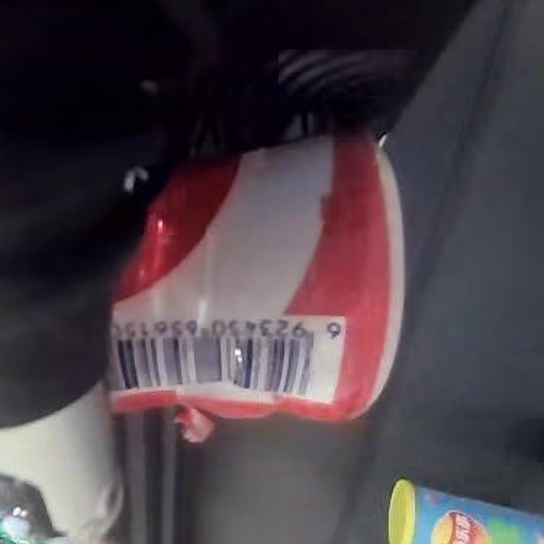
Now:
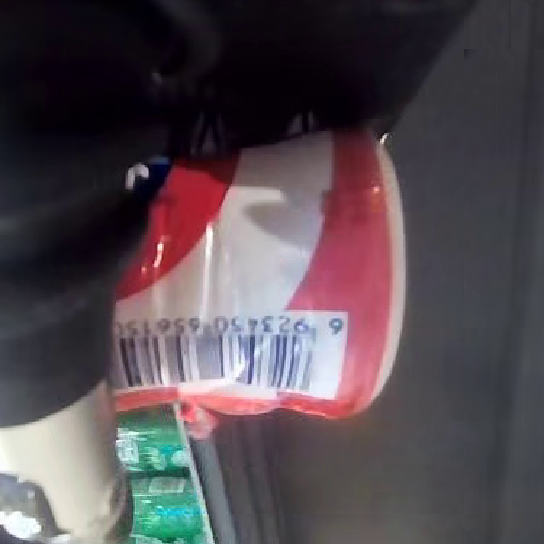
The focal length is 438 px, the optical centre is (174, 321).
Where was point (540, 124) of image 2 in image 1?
[482, 69]
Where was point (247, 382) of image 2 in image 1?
moved
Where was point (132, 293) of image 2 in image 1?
moved
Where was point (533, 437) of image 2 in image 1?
[410, 380]
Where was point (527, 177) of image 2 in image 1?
[459, 121]
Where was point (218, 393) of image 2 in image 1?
moved
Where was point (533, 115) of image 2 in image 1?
[478, 58]
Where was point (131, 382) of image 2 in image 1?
on the gripper
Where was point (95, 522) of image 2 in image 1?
on the gripper
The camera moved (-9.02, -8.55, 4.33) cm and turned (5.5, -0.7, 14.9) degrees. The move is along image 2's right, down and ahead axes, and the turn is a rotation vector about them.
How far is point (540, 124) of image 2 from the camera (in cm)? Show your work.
Match in image 1: (482, 69)
Lens distortion: small
With the camera's turn undone = (482, 69) rotated by (-5.5, 0.7, -14.9) degrees = (406, 54)
Parallax in x = 406 - 540 = -134 px
Pixels from centre = 406 - 174 = 232 px
Depth = (focal length * move right - pixels from centre * move ahead) / parallax = (438 * (-9.02) - 232 * 4.33) / (-134) = (-3950.76 - 1004.56) / (-134) = -4955.32 / (-134) = 37.0 cm
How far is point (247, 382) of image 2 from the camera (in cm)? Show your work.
Match in image 1: it moved, so can't triangulate
Estimated depth: about 9.5 cm
